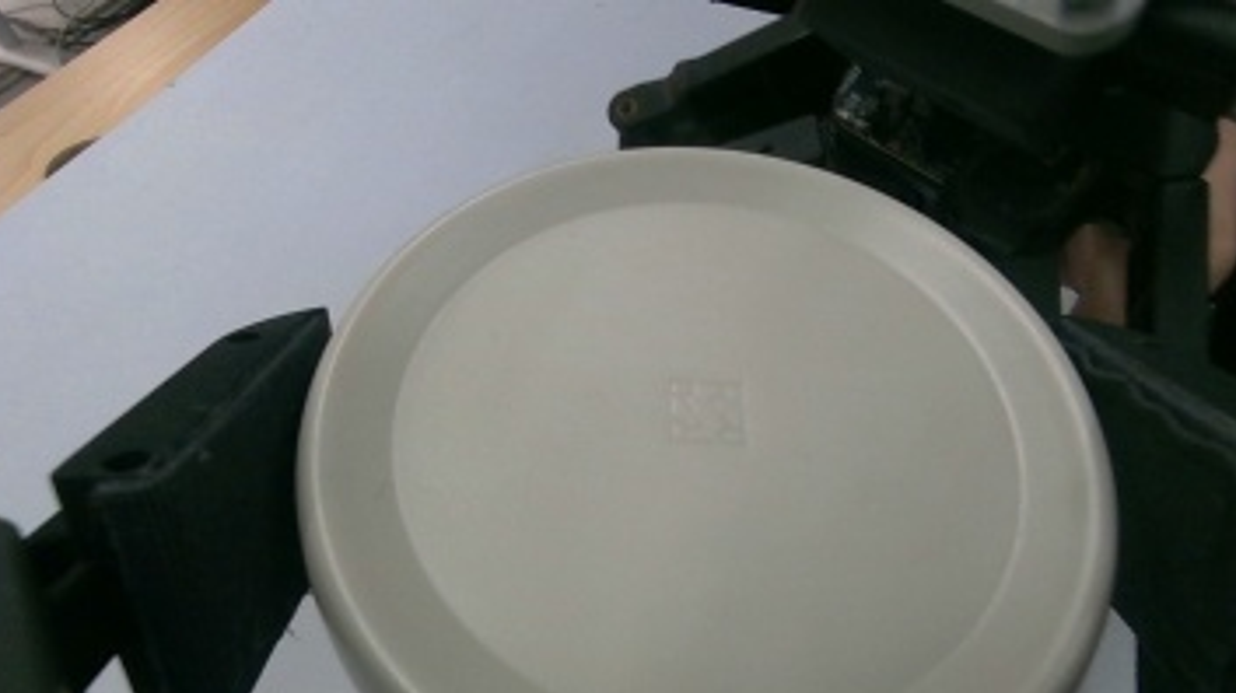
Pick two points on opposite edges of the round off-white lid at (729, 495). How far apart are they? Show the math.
Physical size ≈ 7.7 cm
Endpoints: (302, 495), (1111, 495)
Size in pixels = 1111 - 302 = 809 px
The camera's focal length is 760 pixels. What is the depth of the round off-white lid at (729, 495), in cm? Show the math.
Depth = focal length × physical size / size in pixels = 760 × 7.7 / 809 = 7.2 cm
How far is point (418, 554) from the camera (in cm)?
6.9
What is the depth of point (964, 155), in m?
0.14
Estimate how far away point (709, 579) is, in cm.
6.9
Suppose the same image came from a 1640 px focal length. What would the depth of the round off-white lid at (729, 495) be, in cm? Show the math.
Depth = focal length × physical size / size in pixels = 1640 × 7.7 / 809 = 15.6 cm
